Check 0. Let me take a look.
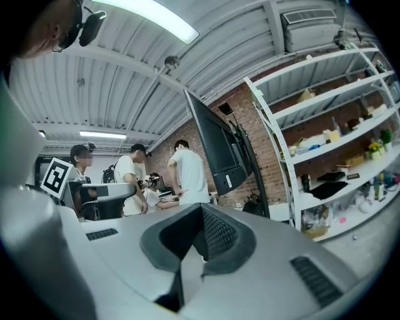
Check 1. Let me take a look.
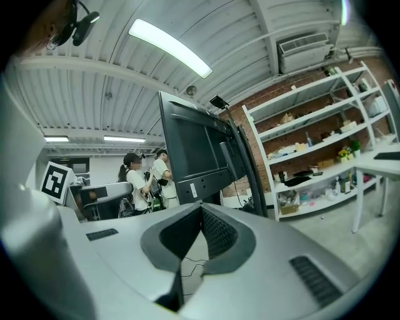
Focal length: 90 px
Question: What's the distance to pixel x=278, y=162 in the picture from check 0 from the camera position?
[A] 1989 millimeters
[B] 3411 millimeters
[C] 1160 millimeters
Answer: [C]

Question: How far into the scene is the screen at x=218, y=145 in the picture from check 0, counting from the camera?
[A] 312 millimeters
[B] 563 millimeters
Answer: [B]

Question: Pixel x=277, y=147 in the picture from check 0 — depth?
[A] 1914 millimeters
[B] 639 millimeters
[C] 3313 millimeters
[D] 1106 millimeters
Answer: [D]

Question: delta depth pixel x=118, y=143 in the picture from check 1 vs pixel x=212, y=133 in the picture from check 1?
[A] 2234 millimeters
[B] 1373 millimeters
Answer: [A]

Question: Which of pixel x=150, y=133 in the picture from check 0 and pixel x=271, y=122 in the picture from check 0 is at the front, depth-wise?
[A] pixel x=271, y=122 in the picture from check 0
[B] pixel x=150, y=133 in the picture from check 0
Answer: [A]

